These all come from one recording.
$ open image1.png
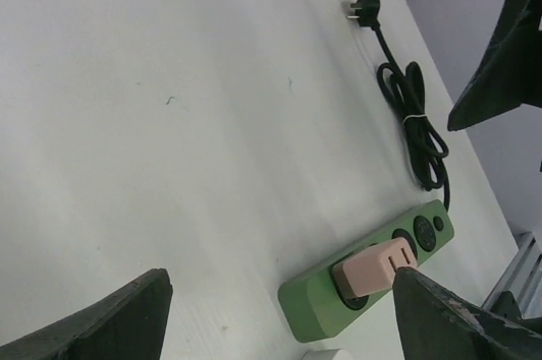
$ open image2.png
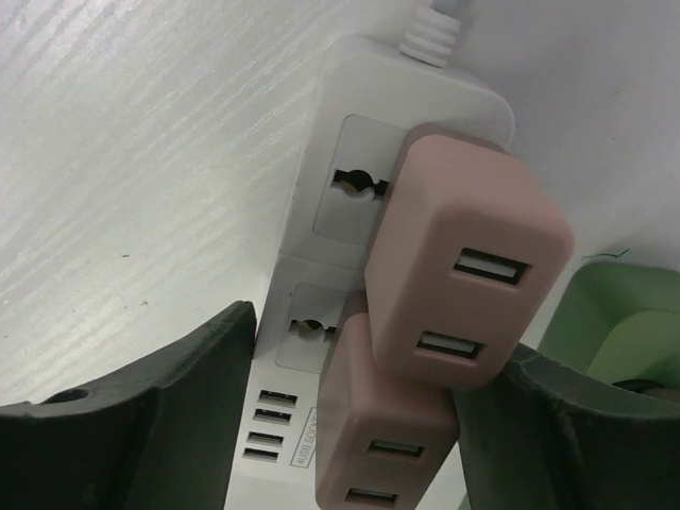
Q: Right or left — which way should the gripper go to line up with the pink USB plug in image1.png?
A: right
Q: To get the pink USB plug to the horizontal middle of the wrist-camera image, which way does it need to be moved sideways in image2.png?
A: left
